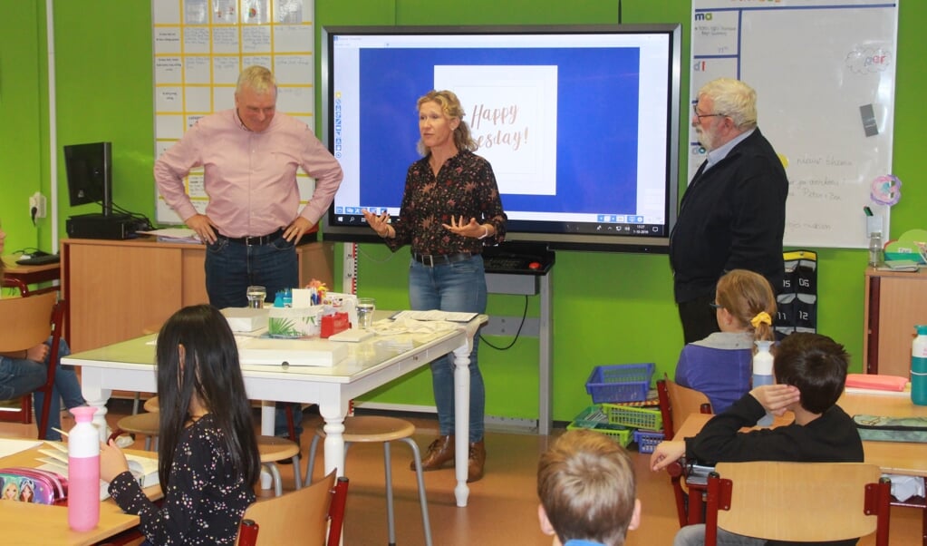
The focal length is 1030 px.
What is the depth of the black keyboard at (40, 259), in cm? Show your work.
Endpoints: (15, 261), (60, 261)
Actual size ≈ 23.6 cm
Apparent size = 60 - 15 = 45 px
Distance from the camera = focal length × actual size / apparent size = 1030 × 23.6 / 45 = 540.2 cm
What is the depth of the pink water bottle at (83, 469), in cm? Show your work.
Endpoints: (83, 406), (83, 532)
Actual size ≈ 23.3 cm
Apparent size = 532 - 406 = 126 px
Distance from the camera = focal length × actual size / apparent size = 1030 × 23.3 / 126 = 190.5 cm
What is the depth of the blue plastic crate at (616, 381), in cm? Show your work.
Endpoints: (585, 385), (652, 382)
Actual size ≈ 32.8 cm
Apparent size = √((652 - 585)² + (385 - 382)²) = 67 px
Distance from the camera = focal length × actual size / apparent size = 1030 × 32.8 / 67 = 504.2 cm
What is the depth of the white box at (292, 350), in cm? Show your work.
Endpoints: (238, 351), (347, 354)
Actual size ≈ 31.1 cm
Apparent size = √((347 - 238)² + (354 - 351)²) = 109 px
Distance from the camera = focal length × actual size / apparent size = 1030 × 31.1 / 109 = 293.9 cm
